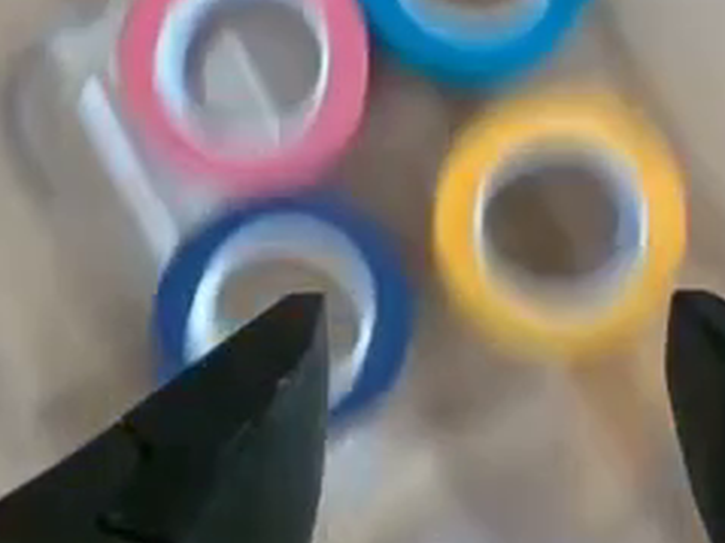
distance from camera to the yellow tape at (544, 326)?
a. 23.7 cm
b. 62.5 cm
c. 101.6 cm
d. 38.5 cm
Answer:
a
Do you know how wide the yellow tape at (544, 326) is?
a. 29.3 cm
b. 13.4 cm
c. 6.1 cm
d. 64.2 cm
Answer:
c
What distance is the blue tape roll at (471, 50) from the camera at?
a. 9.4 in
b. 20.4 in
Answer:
a
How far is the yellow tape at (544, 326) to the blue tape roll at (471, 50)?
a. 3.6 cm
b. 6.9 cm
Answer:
b
